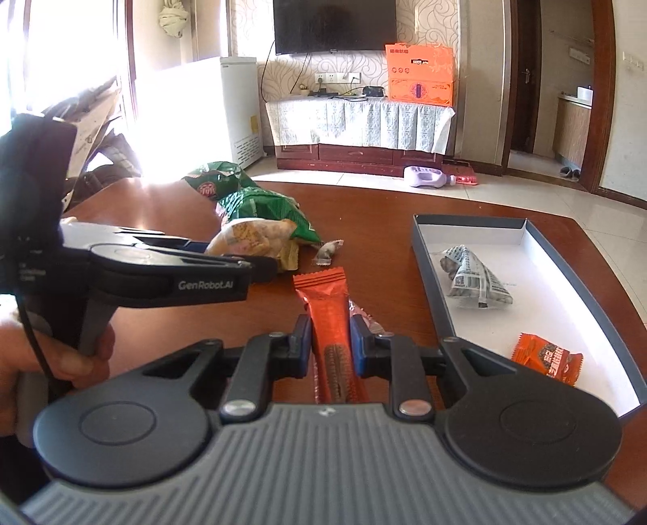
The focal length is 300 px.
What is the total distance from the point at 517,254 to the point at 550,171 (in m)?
2.78

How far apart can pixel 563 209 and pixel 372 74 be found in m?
1.65

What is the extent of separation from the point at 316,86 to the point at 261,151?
0.70 m

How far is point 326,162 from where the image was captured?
6.622 feet

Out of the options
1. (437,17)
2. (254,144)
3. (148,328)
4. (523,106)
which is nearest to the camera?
(148,328)

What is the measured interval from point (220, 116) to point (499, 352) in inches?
79.24

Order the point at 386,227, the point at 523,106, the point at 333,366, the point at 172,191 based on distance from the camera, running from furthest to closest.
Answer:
the point at 523,106, the point at 172,191, the point at 386,227, the point at 333,366

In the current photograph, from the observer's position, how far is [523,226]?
35.7 cm

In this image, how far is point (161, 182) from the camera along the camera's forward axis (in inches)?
26.83

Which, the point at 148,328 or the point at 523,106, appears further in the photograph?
the point at 523,106

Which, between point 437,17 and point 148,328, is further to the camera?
point 437,17

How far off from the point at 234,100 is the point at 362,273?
76.37 inches

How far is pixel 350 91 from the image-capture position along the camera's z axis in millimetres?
2074

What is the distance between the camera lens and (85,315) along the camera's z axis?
109mm

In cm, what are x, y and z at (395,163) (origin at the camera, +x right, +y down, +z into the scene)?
(44.2, -54.4, 188.2)

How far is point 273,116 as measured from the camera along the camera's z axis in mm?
1922

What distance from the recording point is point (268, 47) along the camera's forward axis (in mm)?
2014

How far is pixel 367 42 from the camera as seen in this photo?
1771mm

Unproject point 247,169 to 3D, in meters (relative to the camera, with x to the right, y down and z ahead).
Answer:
(-0.604, -0.589, 2.178)

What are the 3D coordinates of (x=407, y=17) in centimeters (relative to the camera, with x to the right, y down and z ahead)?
(57.9, -165.6, 164.4)

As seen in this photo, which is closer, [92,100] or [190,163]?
[92,100]

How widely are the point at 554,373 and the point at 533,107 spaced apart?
3716 millimetres

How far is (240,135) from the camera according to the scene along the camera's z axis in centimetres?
200.6
